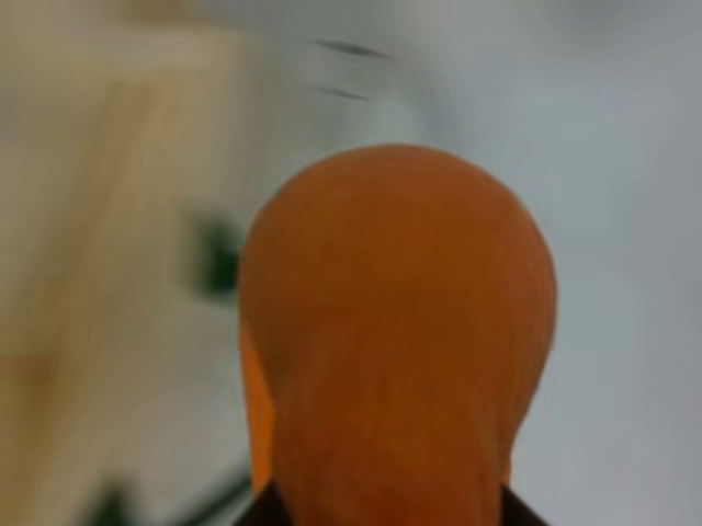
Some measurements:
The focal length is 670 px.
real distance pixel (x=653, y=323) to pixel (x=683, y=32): 5.7 inches
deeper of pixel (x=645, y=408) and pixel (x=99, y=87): pixel (x=99, y=87)
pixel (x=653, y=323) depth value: 13.1 inches
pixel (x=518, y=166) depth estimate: 14.3 inches
